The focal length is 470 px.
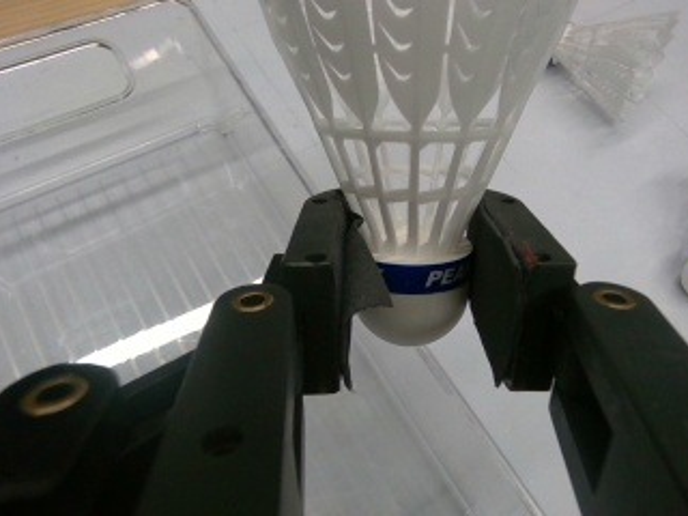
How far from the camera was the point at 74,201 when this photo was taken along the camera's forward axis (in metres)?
0.246

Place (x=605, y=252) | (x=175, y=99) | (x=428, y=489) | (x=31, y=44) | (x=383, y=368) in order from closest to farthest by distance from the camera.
(x=428, y=489) → (x=383, y=368) → (x=605, y=252) → (x=175, y=99) → (x=31, y=44)

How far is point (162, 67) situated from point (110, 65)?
0.091 feet

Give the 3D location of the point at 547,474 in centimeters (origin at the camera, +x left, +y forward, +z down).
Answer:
(-9.0, 19.6, 9.6)

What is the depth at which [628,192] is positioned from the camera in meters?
0.257

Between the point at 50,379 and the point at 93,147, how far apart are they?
0.231 meters

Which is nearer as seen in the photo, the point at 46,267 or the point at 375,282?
the point at 375,282

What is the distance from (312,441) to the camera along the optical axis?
200mm

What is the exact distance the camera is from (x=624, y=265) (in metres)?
0.238

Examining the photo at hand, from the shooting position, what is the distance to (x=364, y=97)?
7.7 cm

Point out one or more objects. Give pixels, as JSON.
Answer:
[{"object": "shuttlecock", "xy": [418, 162]}, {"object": "clear bin", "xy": [91, 216]}]

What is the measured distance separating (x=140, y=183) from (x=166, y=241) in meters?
0.038

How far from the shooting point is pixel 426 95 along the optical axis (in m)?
0.074

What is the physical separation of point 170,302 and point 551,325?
187mm

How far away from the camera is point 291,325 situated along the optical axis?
7.2 centimetres

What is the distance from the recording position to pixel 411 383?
8.30 inches

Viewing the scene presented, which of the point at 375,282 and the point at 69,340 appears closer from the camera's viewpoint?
the point at 375,282

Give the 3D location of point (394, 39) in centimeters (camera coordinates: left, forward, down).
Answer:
(-0.8, 6.9, -3.3)
